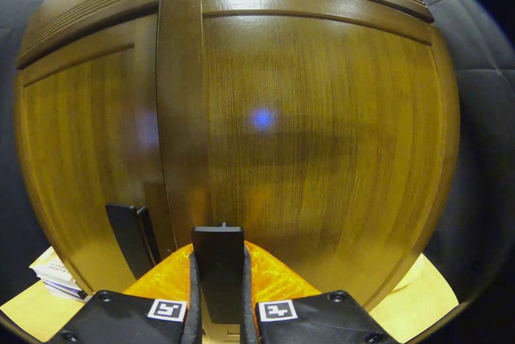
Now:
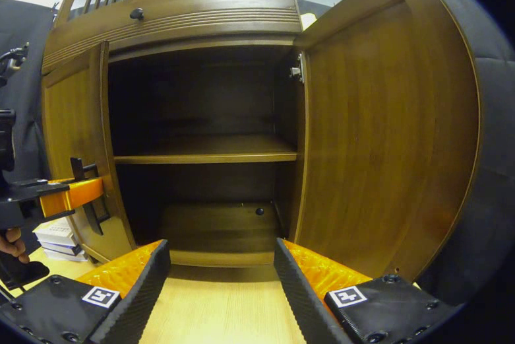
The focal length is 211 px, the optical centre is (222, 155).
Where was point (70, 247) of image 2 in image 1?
[75, 290]
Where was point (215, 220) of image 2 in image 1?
hidden
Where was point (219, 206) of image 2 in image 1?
hidden
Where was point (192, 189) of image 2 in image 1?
hidden
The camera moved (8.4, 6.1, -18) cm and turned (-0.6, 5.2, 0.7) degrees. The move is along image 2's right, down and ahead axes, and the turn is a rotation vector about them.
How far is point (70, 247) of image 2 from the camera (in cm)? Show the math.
Match in image 1: (75, 290)
Lens distortion: too large to triangulate
Depth ~ 46.5 cm
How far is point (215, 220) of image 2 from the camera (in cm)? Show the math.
Match in image 1: hidden, so can't triangulate
Depth ~ 63.7 cm
